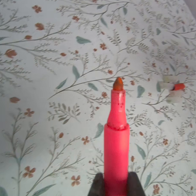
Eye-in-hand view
> Camera distance of the pink-red pen at (116, 146), in millimetres? No need to be exact.
Approximately 79 millimetres.
> Is the spot at pixel (188, 106) more distant from the camera than 300 millimetres?
yes
> how far past the spot at pixel (9, 172) is the spot at pixel (154, 13), depth-wise
(Unit: millimetres) No need to be exact.
The spot at pixel (154, 13) is farther by 253 millimetres.
> Report the depth value at the pen caps at (179, 86). (Unit: millimetres) No need to be exact.
350 millimetres from the camera.
> In this picture, how far from the camera is the spot at pixel (20, 51), in millimetres? No need to be exact.
It's roughly 260 millimetres from the lens.
> Next, the distance between the pink-red pen at (116, 146) and the spot at pixel (160, 11). (Unit: millimetres) No need to be exact.
Close to 539 millimetres.
> Estimate depth: the spot at pixel (105, 57). (Unit: millimetres) No need to be exact.
Depth: 316 millimetres.
